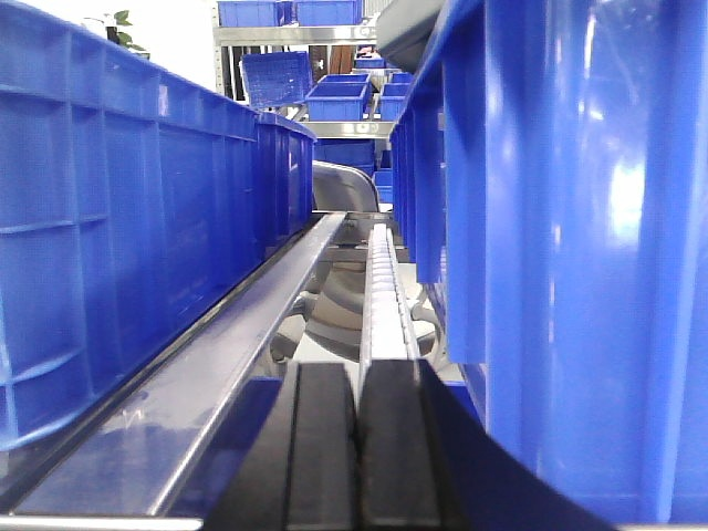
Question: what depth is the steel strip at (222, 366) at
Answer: 310 mm

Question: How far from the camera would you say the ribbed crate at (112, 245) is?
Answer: 279 mm

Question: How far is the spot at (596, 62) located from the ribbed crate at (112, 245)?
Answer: 234 mm

